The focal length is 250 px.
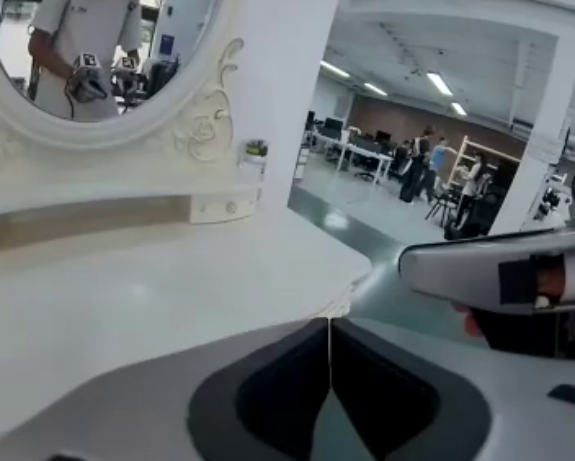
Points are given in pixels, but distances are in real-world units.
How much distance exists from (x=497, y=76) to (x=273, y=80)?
4.380 metres

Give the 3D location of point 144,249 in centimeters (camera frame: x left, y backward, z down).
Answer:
(26.2, -43.4, 3.8)

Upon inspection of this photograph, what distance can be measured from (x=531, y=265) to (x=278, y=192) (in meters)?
0.813

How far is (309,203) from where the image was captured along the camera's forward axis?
3.171 m

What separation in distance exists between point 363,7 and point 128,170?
3.203 metres

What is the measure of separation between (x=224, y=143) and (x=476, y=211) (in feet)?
8.987

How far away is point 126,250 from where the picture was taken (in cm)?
41.6

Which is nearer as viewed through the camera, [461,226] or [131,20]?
[131,20]

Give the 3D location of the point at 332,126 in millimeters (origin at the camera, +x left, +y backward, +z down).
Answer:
(-919, -4863, -2202)

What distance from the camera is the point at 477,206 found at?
219.8cm

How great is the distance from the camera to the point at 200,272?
0.420 meters

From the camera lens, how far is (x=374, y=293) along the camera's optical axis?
1.742m

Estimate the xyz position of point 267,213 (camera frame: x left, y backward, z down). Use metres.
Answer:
(0.056, -0.676, -0.046)

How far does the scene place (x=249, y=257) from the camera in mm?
487

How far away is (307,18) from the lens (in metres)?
0.583

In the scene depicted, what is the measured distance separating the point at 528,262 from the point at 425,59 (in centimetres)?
491.8

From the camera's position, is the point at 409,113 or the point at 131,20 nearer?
the point at 131,20

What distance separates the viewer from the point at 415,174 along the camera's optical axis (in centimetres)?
441.9

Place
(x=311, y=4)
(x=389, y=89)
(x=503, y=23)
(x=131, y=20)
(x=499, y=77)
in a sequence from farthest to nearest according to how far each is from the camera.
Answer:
(x=389, y=89)
(x=499, y=77)
(x=503, y=23)
(x=311, y=4)
(x=131, y=20)

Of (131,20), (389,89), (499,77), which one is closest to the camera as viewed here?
(131,20)

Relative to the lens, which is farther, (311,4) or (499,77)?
(499,77)

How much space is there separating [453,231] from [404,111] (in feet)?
11.311

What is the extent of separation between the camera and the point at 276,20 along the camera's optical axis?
0.520m
